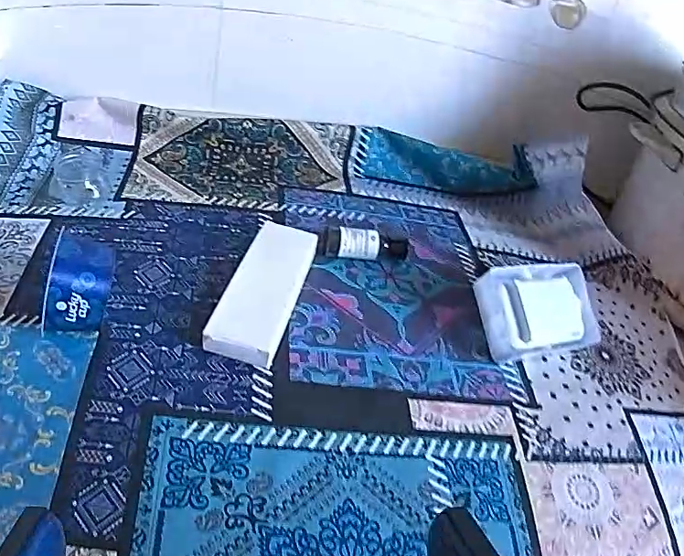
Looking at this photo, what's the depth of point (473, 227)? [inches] 23.9 inches.
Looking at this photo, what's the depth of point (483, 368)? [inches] 17.0 inches.
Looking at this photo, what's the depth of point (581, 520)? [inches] 13.2 inches.
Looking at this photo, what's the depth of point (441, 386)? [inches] 15.9 inches.
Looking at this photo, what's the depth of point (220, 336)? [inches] 14.7 inches.
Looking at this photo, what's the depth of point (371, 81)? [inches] 23.7 inches.
